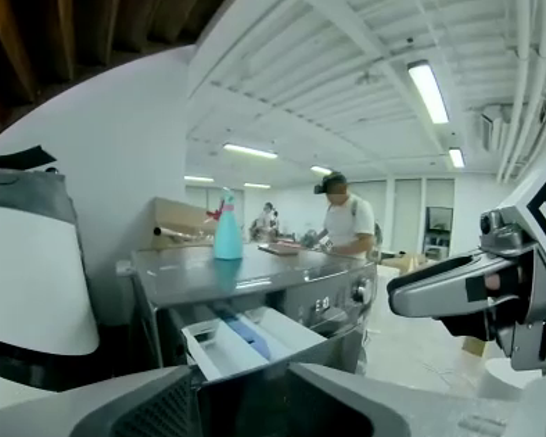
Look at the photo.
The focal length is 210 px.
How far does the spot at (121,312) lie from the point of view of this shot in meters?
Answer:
About 1.26 m.
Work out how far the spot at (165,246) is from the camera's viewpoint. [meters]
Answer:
About 0.89 m.
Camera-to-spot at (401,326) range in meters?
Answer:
About 2.45 m.
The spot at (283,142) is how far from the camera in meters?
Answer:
About 4.24 m.
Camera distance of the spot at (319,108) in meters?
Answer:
About 3.00 m.
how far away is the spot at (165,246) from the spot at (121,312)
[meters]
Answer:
About 0.96 m.
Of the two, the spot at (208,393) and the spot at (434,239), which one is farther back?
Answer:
The spot at (434,239).
